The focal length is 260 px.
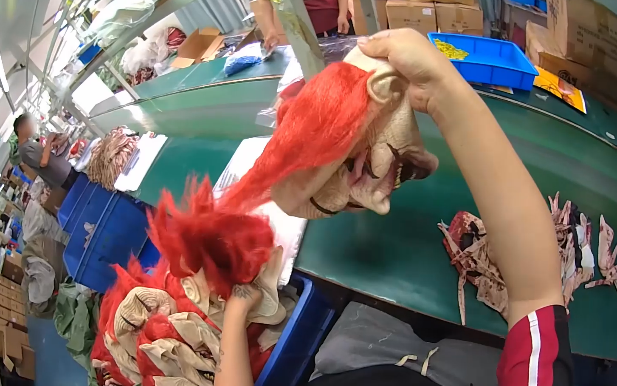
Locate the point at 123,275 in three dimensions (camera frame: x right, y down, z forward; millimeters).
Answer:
(-544, 228, 597)

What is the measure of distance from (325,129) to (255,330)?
0.581 meters

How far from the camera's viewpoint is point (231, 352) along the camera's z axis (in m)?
0.436

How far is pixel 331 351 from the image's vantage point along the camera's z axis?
490mm

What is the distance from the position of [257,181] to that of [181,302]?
486 millimetres

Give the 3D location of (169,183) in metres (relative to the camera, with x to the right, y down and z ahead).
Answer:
(-0.541, -0.048, 0.923)

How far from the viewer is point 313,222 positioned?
0.645 meters

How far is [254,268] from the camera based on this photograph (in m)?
0.521

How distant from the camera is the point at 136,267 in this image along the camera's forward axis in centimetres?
66.1

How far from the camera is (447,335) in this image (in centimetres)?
52.8

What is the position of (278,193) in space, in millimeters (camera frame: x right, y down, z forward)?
(-42, 0, 371)

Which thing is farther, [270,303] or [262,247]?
[270,303]

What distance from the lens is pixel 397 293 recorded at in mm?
485

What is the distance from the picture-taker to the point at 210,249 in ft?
1.651

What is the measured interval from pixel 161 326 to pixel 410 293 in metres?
0.557

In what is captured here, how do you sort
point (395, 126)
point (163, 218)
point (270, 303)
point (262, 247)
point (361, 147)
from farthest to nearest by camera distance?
1. point (270, 303)
2. point (262, 247)
3. point (163, 218)
4. point (361, 147)
5. point (395, 126)

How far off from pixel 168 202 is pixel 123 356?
0.524m

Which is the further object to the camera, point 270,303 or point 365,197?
point 270,303

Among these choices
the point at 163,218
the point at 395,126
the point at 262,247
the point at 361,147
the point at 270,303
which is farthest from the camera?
the point at 270,303

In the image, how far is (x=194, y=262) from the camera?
49.7cm

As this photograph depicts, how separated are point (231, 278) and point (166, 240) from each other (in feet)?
0.562

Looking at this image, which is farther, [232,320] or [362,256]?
[362,256]

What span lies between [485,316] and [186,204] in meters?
0.649
